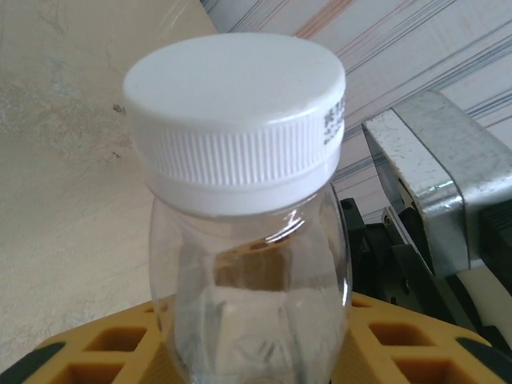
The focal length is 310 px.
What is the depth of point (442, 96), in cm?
8.8
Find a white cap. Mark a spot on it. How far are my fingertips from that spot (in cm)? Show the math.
Where the fingertips would meet: at (255, 303), depth: about 9.4 cm
White cap: at (235, 114), depth: about 4.8 cm
Ahead = object depth - fingertip depth = 4.8 - 9.4 = -4.6 cm
Right of the fingertips: about -0.3 cm
Down from the fingertips: about -4.6 cm
Straight-line distance = sqrt(ahead^2 + right^2 + down^2) = sqrt((-4.6)^2 + (-0.3)^2 + (-4.6)^2) = 6.5 cm
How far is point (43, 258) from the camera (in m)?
0.298
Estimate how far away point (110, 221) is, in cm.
35.7
